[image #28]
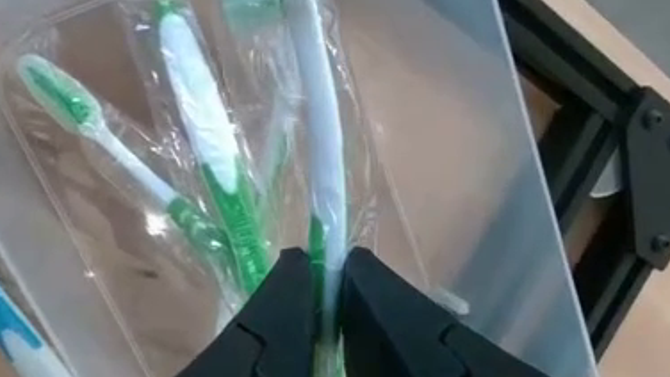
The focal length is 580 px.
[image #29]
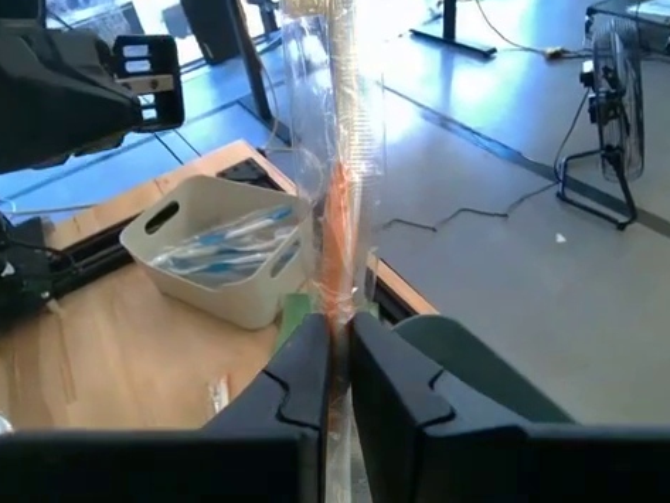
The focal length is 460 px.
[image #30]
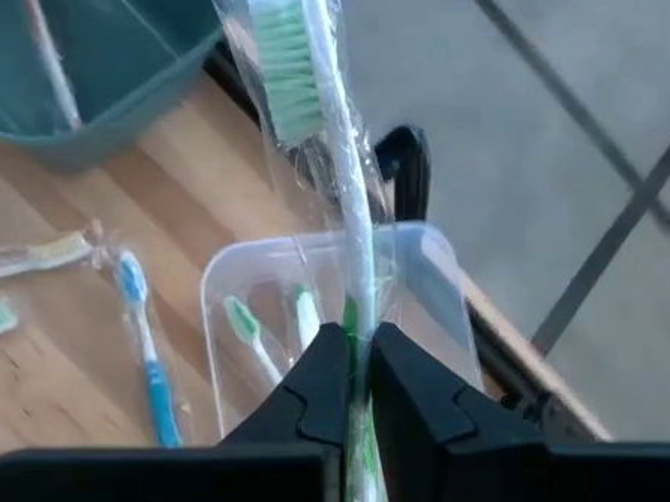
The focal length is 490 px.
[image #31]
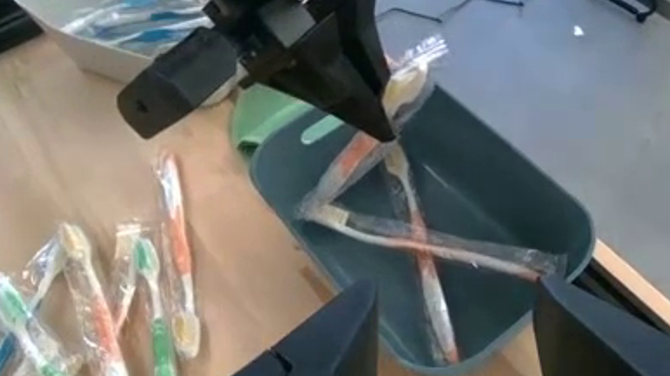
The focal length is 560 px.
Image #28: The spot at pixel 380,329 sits 7.3 centimeters from the camera.
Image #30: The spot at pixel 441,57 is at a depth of 149.5 centimeters.
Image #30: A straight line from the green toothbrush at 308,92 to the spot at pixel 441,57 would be 153.6 centimeters long.
